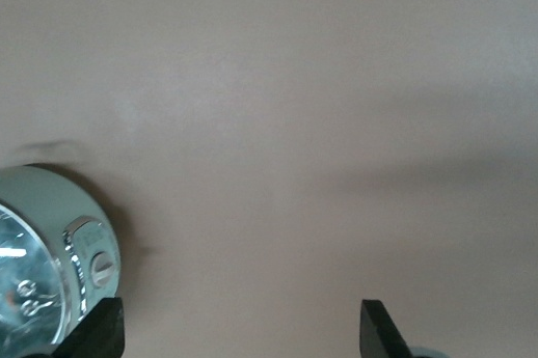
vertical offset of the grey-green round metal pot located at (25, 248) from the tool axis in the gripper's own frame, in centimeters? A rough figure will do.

down by 7

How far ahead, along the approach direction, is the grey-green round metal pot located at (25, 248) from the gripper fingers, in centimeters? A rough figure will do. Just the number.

33

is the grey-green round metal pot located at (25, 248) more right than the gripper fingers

No.

